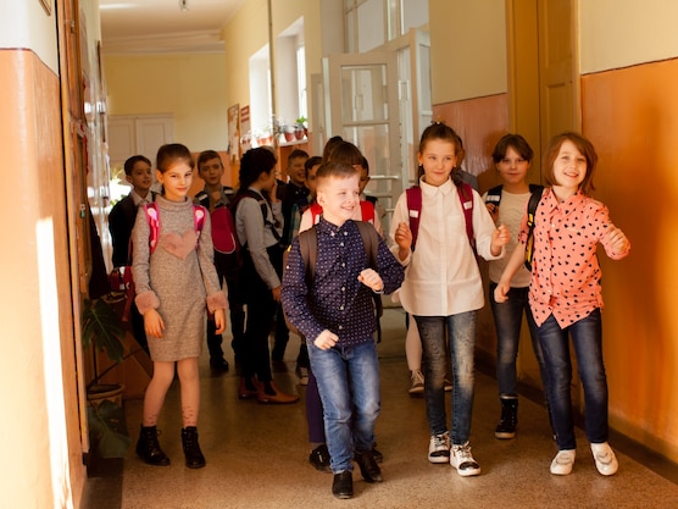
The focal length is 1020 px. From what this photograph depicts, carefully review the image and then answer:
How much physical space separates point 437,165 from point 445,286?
495 millimetres

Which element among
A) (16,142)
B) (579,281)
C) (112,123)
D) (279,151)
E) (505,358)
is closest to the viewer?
(16,142)

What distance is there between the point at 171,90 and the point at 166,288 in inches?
729

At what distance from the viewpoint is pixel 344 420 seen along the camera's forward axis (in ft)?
12.8

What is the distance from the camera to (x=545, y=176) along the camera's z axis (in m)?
4.16

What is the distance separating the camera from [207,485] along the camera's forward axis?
13.9 feet

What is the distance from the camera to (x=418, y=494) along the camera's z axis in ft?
13.1

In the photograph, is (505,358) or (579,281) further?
(505,358)

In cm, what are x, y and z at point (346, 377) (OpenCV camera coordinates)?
(3, 48, 395)

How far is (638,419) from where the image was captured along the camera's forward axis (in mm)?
4499

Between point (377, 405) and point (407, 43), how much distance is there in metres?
5.49

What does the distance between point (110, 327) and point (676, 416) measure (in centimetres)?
246

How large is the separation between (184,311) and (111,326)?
437 mm

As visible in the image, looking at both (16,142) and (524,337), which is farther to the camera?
(524,337)

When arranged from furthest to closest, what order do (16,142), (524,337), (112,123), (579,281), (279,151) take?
1. (112,123)
2. (279,151)
3. (524,337)
4. (579,281)
5. (16,142)

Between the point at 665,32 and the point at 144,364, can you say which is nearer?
the point at 665,32

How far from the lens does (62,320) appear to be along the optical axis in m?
3.62

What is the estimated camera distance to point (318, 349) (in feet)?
12.6

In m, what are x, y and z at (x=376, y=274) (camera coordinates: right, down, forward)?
(0.13, 0.07, 3.67)

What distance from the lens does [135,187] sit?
6.52 m

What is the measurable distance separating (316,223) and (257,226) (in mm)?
1480

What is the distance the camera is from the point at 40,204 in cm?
305

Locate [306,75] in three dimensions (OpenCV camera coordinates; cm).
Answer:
(-38, -208, 1183)
